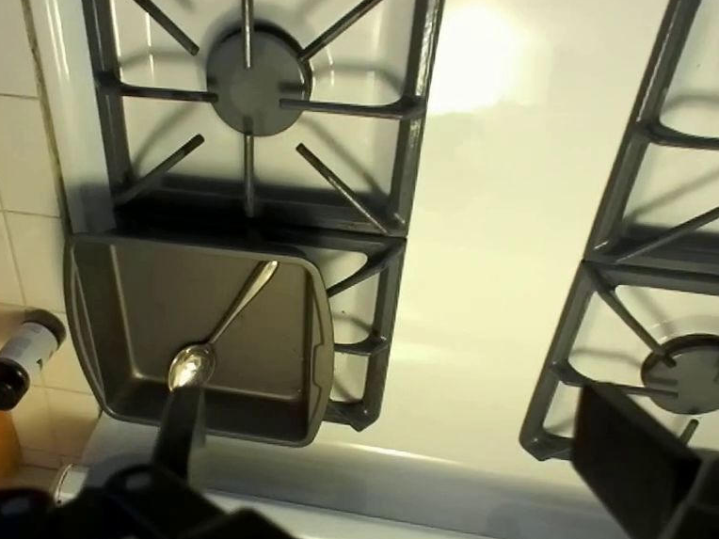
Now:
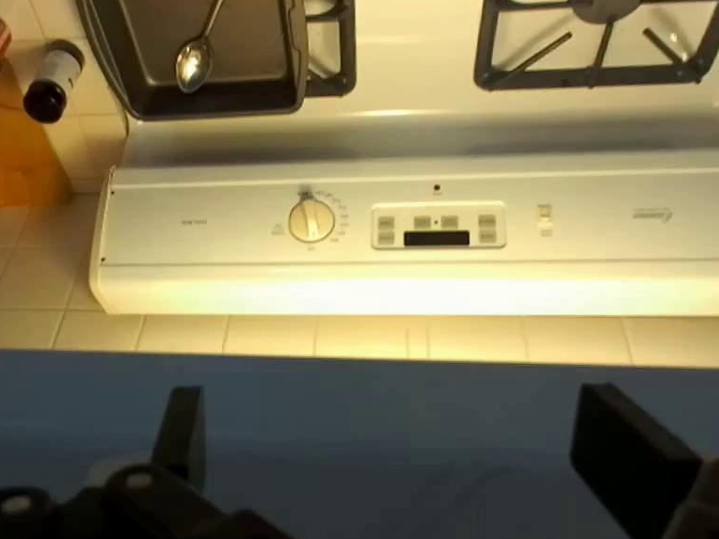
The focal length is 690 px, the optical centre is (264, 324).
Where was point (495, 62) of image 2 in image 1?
[547, 425]
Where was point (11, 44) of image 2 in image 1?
out of view
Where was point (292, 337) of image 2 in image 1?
out of view
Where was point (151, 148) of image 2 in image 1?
[120, 447]
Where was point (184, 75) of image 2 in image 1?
[177, 379]
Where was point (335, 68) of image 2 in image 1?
[357, 395]
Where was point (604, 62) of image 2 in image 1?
hidden
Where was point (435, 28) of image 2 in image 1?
[482, 382]
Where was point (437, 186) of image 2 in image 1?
out of view
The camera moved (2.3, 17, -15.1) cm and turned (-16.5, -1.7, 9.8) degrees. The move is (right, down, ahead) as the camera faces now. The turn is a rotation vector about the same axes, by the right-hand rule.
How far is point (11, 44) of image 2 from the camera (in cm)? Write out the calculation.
Match in image 1: out of view, so can't triangulate
Depth ~ 85.8 cm
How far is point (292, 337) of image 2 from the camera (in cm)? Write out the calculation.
Match in image 1: out of view, so can't triangulate
Depth ~ 85.1 cm
